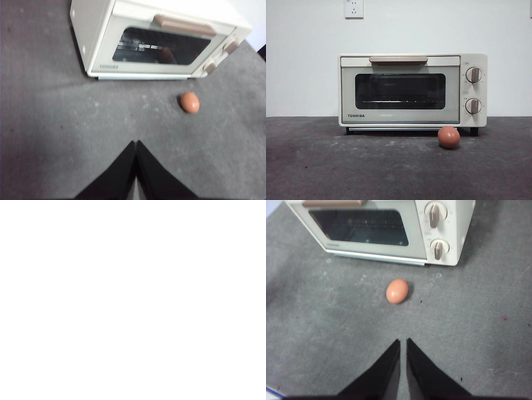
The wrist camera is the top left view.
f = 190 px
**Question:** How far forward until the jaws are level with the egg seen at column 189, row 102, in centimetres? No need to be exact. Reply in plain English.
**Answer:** Ignoring sideways offset, the egg seen at column 189, row 102 is ahead of the fingertips along the gripper's pointing direction by 34 cm.

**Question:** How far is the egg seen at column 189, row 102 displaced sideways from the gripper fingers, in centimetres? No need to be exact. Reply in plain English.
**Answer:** The side offset from the fingertips to the egg seen at column 189, row 102 works out to 14 cm right.

